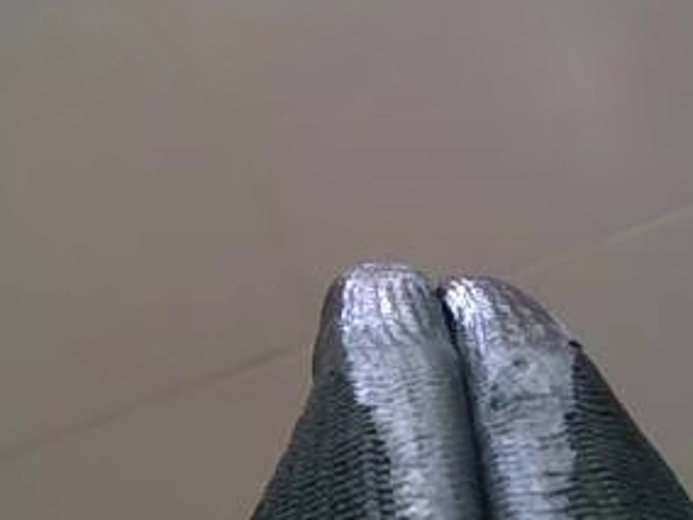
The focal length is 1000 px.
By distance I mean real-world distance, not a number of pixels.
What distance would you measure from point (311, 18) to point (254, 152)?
53mm

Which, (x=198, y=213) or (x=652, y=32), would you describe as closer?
(x=652, y=32)

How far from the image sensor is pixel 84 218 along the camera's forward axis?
368 mm

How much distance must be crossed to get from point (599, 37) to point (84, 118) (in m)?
0.179

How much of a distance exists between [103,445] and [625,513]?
1.260 ft

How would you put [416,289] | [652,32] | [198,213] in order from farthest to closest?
1. [198,213]
2. [652,32]
3. [416,289]

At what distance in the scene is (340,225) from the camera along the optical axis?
360 mm

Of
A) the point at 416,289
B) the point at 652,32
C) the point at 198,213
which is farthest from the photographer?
the point at 198,213

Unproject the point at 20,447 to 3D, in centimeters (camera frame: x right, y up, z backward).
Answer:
(-13.7, -7.9, -42.6)

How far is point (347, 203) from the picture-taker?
356 mm

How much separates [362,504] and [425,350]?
0.047 feet

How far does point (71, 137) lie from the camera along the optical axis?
0.352 m

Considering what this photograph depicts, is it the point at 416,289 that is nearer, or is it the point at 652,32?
the point at 416,289

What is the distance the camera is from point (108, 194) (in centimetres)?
36.2

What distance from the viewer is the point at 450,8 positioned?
31.9 centimetres

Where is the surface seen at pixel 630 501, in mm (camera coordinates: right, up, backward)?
(18, -15, -62)

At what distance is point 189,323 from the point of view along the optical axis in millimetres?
387

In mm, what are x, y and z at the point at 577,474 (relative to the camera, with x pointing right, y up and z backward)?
(15, -14, -63)

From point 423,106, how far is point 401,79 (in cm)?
1.2

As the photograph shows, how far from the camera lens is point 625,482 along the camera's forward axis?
63mm

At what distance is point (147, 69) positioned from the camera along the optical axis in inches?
13.26

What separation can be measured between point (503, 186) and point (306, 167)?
7.0 cm
